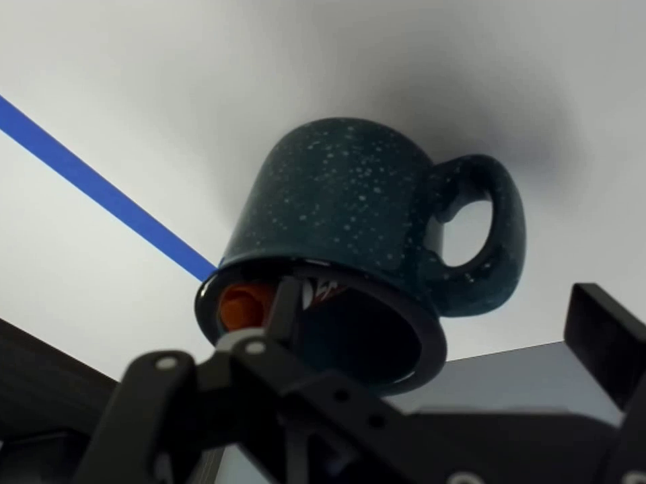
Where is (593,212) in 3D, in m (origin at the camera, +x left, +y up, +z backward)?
(-0.133, 0.014, -0.237)

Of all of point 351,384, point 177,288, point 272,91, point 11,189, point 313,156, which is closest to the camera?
point 351,384

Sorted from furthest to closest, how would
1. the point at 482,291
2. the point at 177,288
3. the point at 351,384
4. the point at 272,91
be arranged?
the point at 177,288, the point at 272,91, the point at 482,291, the point at 351,384

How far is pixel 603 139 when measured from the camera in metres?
0.21

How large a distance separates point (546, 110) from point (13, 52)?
0.796 ft

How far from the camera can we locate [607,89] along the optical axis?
191mm

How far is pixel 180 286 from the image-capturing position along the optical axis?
36.5 centimetres

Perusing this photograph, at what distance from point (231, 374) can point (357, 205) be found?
88 mm

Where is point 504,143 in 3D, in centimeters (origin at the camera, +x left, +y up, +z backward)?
(-8.1, 4.4, -21.9)

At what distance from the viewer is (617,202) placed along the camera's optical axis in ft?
0.75

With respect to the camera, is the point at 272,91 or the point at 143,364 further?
the point at 272,91

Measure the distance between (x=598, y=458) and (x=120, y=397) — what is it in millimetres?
88

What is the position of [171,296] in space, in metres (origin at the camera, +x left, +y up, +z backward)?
(0.115, -0.042, -0.380)

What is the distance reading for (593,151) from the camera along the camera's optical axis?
0.21m

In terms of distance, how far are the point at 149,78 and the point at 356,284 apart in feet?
0.48

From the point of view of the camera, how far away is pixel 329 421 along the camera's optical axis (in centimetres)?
8.4

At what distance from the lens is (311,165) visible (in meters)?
0.20

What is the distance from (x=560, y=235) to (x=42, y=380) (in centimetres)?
319.5

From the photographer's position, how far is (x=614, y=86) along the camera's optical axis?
7.46 inches

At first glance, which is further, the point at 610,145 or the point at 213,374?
the point at 610,145

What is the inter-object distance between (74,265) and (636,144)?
1.192ft

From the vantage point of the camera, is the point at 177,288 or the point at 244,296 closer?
the point at 244,296

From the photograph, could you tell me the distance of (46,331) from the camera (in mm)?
471
